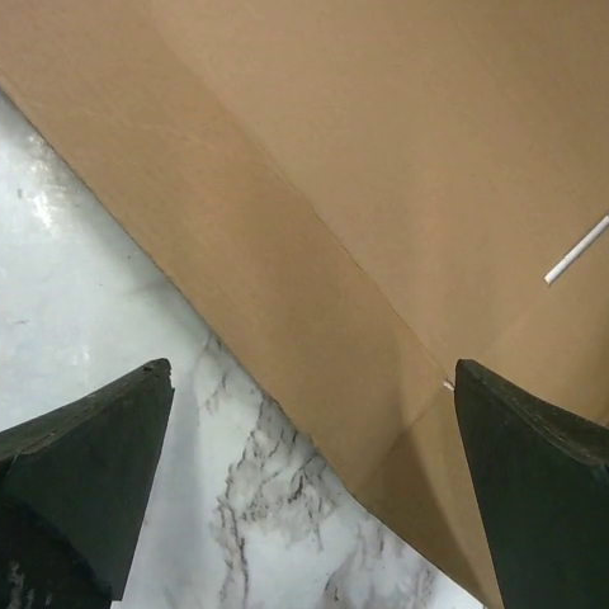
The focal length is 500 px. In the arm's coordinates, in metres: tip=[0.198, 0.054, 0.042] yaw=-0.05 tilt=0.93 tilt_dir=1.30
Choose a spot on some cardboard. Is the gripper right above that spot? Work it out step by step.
Cardboard: pixel (360, 180)
Where the gripper would land: (292, 366)
Offset right in the picture ≈ 0.028 m
Offset up in the picture ≈ 0.068 m
Picture right, in the arm's axes = (cos(yaw), sin(yaw)) = (cos(-0.05), sin(-0.05)) = (0.999, -0.050)
Picture up, in the arm's axes = (-sin(yaw), cos(yaw)) = (0.050, 0.999)
Move = offset right · picture right + offset up · picture up = 0.028 · (0.999, -0.050) + 0.068 · (0.050, 0.999) = (0.031, 0.067) m
New position = tip + move = (0.198, 0.054) + (0.031, 0.067) = (0.229, 0.121) m
Distance to move = √(0.031² + 0.067²) = 0.074 m
Lined up (within 0.02 m)? 0.074 ≥ 0.02, so no
